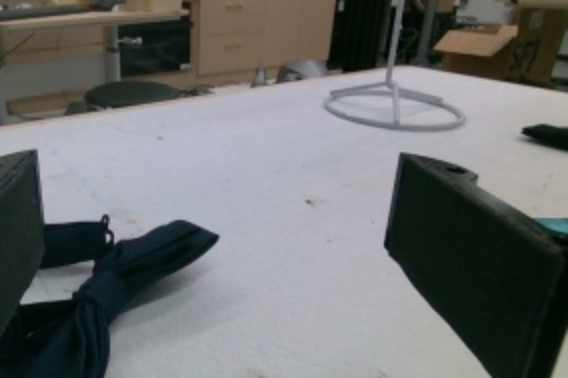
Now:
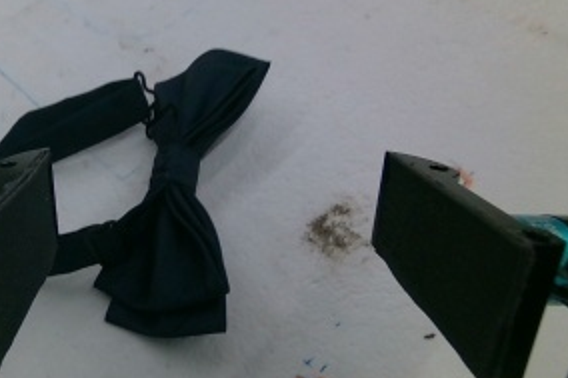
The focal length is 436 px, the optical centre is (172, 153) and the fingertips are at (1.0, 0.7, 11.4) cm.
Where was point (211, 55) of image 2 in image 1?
[173, 223]
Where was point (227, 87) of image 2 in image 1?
[169, 238]
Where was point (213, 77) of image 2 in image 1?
[164, 233]
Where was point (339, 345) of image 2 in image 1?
out of view
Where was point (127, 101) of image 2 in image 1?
[87, 236]
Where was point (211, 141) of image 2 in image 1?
[144, 284]
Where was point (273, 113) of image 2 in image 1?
[216, 289]
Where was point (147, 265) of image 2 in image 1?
[28, 369]
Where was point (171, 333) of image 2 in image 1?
out of view
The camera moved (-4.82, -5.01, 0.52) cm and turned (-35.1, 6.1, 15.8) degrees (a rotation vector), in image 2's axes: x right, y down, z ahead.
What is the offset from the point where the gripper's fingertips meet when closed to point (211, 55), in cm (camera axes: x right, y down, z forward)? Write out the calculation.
Same point in image 1: (173, 223)
Lens distortion: small
Corrected for the turn = (173, 223) rotated by (35.1, -6.1, -15.8) degrees = (104, -52)
Disparity in x = 104 − 211 = -107 px
Pixels from centre = 104 − 172 = -68 px
Depth = (focal length × move right − pixels from centre × move ahead) / disparity = (436 × (-4.82) − (-68) × 0.52) / (-107) = (-2101.52 − (-35.36)) / (-107) = -2066.16 / (-107) = 19.3 cm
Right of the camera = (x − centre x) × depth / focal length = (211 − 172) × 19.3 / 436 = 1.7 cm
Down from the camera = (y − centre y) × depth / focal length = (55 − 153) × 19.3 / 436 = -4.3 cm
Offset = (right, down, depth) − fingertips = (1.7, -4.3, 19.3) − (1.0, 0.7, 11.4) = (0.7, -5.0, 7.9) cm
Between the fingers? no
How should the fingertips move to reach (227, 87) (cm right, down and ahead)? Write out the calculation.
Same point in image 1: (169, 238)
Lens distortion: small
Corrected for the turn = (169, 238) rotated by (35.1, -6.1, -15.8) degrees = (105, -34)
Disparity in x = 105 − 227 = -122 px
Pixels from centre = 105 − 172 = -67 px
Depth = (focal length × move right − pixels from centre × move ahead) / disparity = (436 × (-4.82) − (-67) × 0.52) / (-122) = (-2101.52 − (-34.84)) / (-122) = -2066.68 / (-122) = 16.9 cm
Right of the camera = (x − centre x) × depth / focal length = (227 − 172) × 16.9 / 436 = 2.1 cm
Down from the camera = (y − centre y) × depth / focal length = (87 − 153) × 16.9 / 436 = -2.6 cm
Offset = (right, down, depth) − fingertips = (2.1, -2.6, 16.9) − (1.0, 0.7, 11.4) = (1.1, -3.3, 5.5) cm
Between the fingers? no
